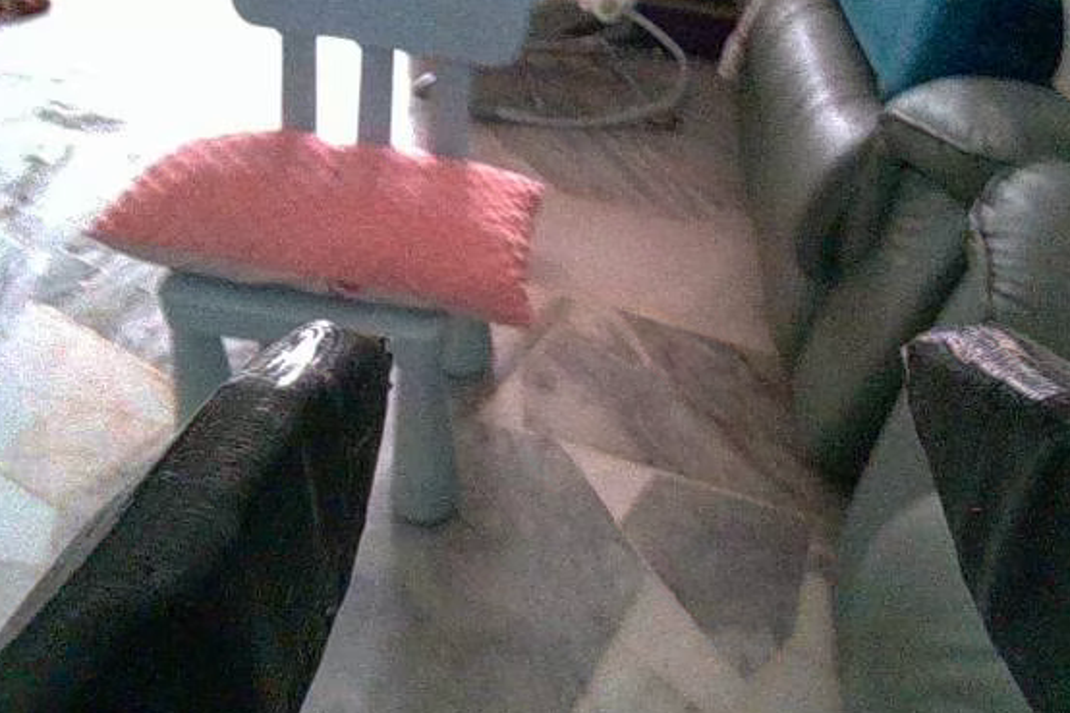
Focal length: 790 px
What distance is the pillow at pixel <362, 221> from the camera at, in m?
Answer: That's 0.782 m.
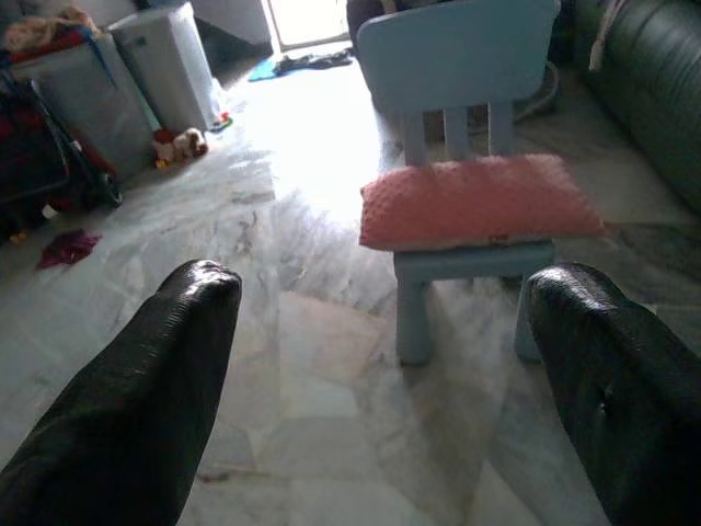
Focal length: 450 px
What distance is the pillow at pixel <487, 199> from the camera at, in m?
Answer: That's 0.809 m.
